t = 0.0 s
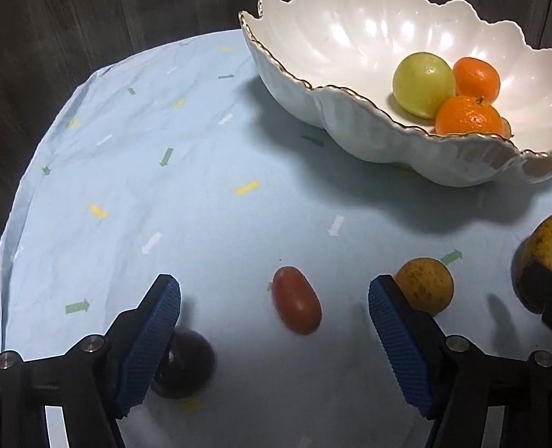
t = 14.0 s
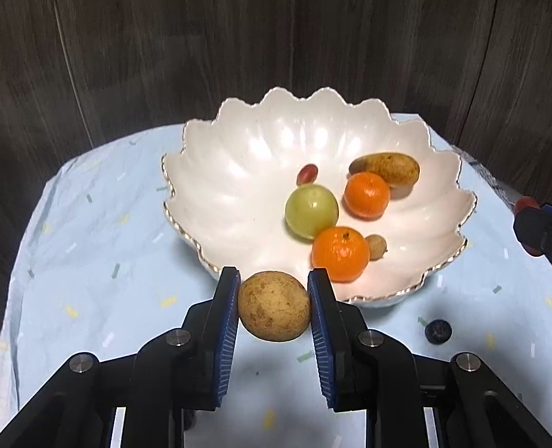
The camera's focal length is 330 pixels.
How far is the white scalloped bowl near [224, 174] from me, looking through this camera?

About 0.342 metres from the camera.

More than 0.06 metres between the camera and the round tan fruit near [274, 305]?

yes

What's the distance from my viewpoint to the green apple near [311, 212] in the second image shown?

0.275 metres from the camera.

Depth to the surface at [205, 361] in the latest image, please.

Estimated at 0.073 metres.

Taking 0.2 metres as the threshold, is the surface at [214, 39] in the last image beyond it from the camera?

yes

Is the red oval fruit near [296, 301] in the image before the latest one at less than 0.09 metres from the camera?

no

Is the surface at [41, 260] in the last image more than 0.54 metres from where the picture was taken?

no

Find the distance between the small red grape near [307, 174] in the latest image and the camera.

Approximately 0.342 metres.

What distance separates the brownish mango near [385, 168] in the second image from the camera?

The depth is 0.309 metres.

